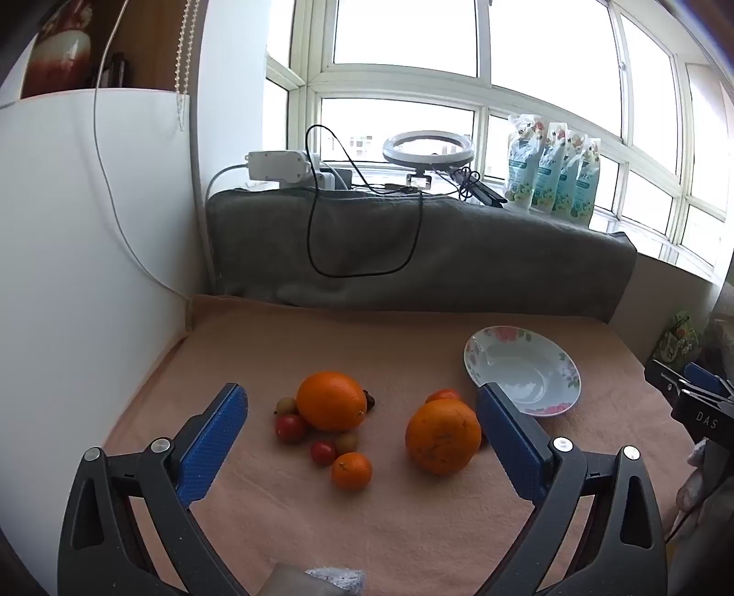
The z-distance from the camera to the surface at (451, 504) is 8.0 in.
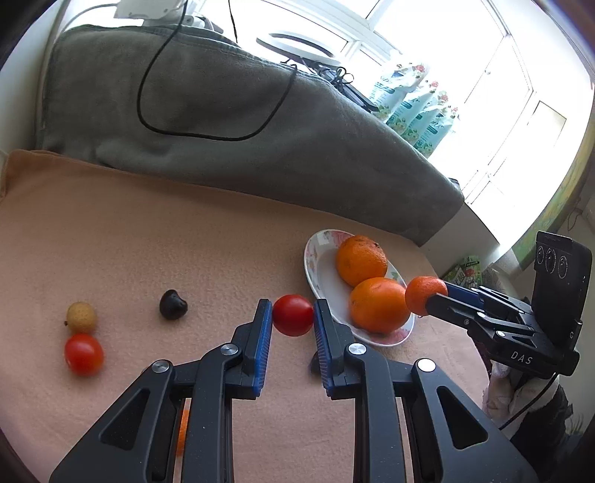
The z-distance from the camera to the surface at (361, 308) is 9.1 in.
